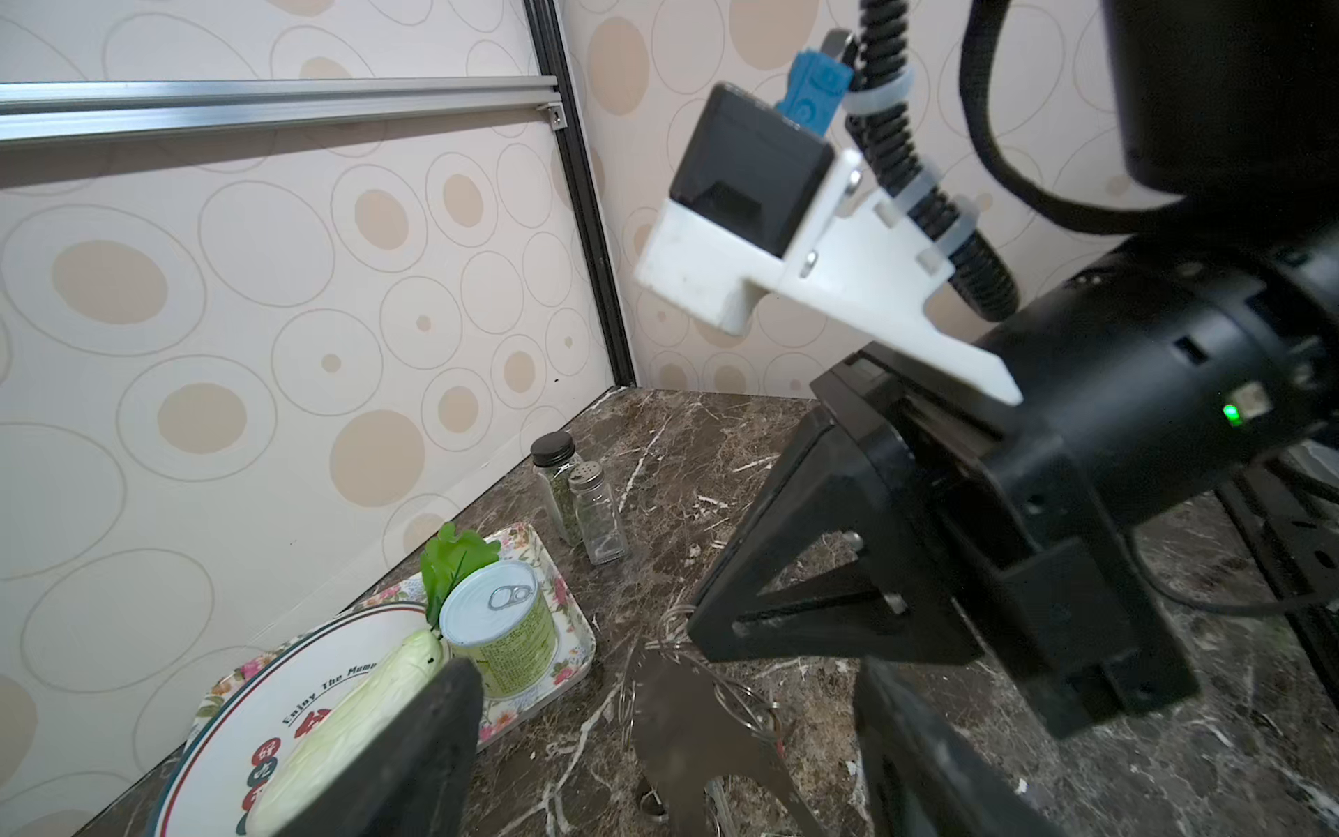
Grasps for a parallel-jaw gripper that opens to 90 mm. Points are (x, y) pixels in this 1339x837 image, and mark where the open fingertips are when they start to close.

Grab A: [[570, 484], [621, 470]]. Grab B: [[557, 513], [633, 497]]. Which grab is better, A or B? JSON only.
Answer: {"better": "B", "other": "misses"}

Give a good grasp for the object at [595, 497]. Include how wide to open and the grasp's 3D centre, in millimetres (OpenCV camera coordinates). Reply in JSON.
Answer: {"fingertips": [[566, 512], [623, 490]], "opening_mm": 58, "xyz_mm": [-65, 73, 445]}

